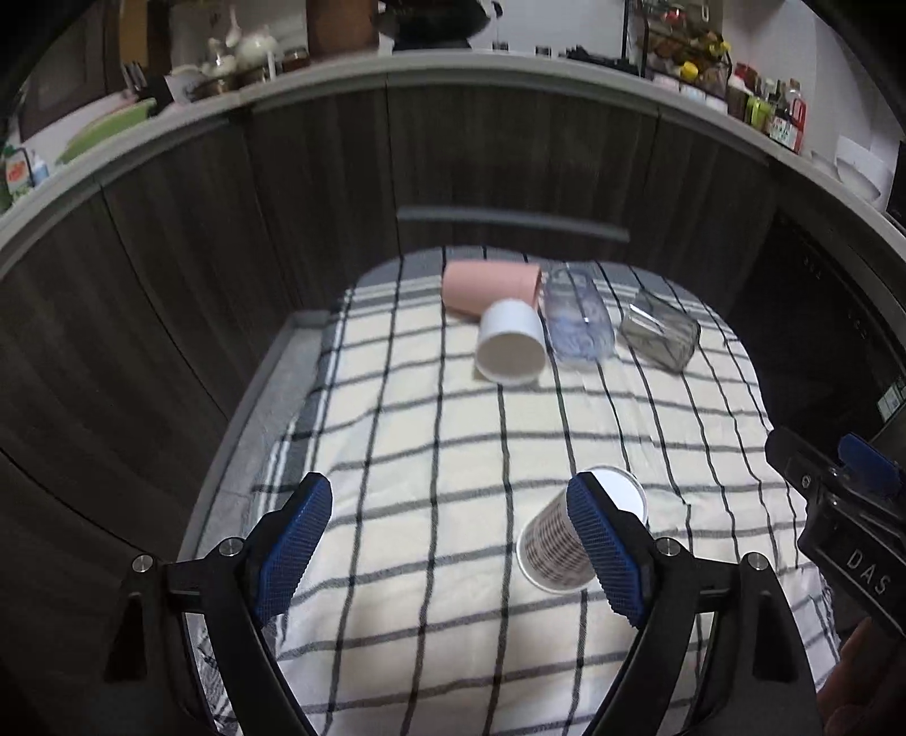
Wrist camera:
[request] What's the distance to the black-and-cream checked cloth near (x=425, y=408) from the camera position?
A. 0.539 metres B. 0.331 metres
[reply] B.
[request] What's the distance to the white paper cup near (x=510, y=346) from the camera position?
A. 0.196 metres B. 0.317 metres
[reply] B.
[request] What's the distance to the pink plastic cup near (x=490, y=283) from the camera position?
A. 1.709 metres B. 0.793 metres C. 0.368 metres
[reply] C.
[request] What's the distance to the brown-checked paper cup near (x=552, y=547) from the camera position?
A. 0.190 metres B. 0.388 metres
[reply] A.
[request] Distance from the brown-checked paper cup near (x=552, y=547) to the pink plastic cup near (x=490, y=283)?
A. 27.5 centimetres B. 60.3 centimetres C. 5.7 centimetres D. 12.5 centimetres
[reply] A.
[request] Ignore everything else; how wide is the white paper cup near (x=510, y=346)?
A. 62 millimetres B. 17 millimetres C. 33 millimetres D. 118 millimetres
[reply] A.
